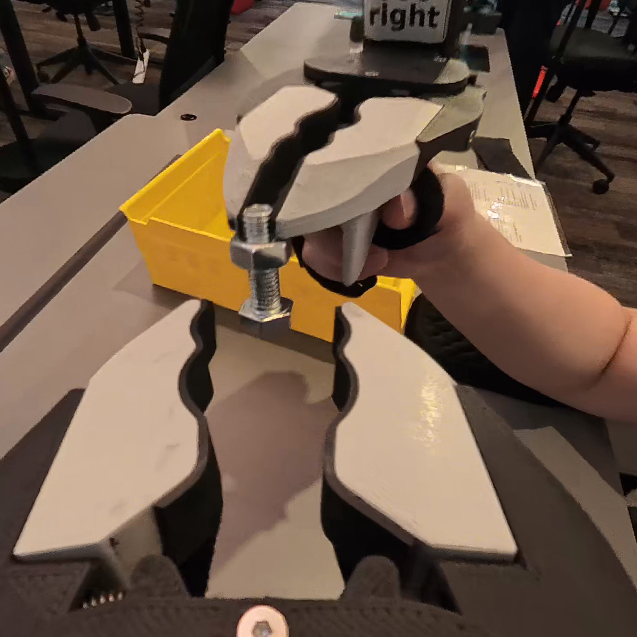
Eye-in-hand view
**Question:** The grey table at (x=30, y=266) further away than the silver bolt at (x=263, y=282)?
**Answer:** Yes.

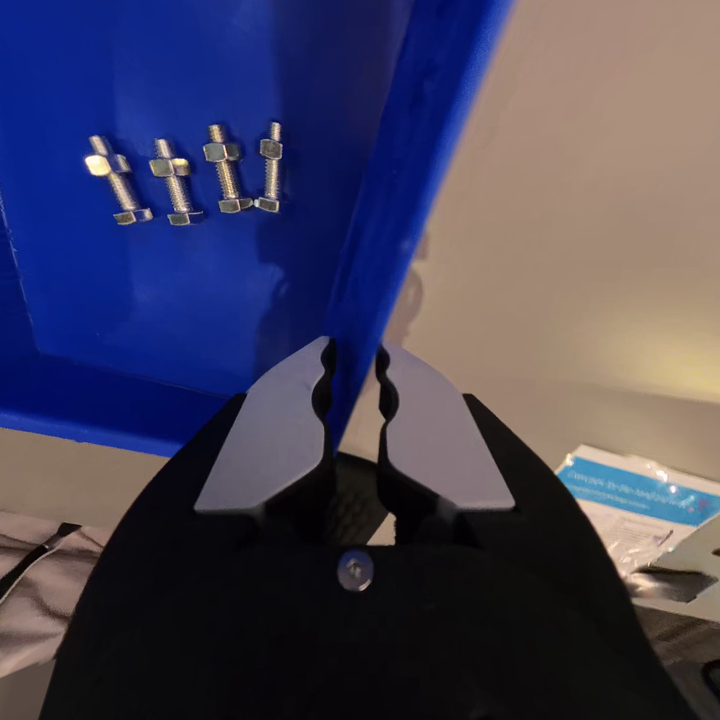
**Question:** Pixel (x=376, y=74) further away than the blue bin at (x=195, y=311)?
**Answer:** No.

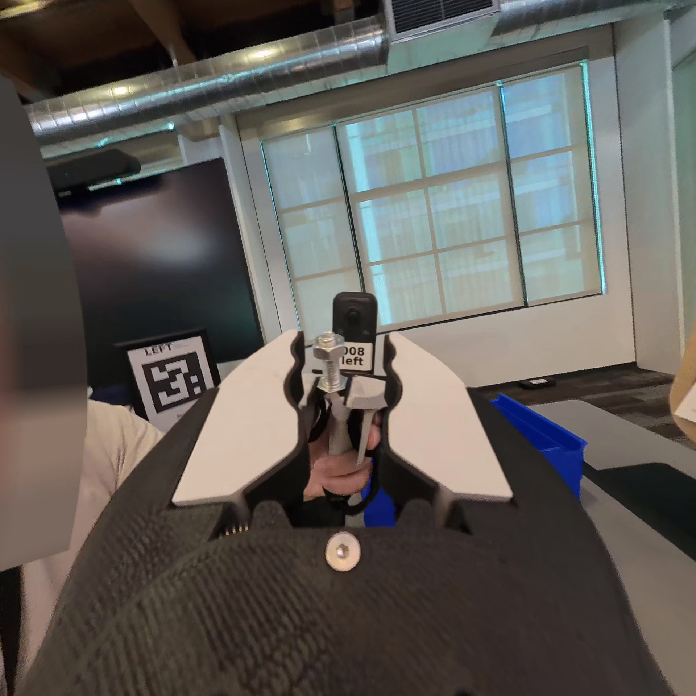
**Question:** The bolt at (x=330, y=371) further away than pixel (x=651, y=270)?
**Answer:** No.

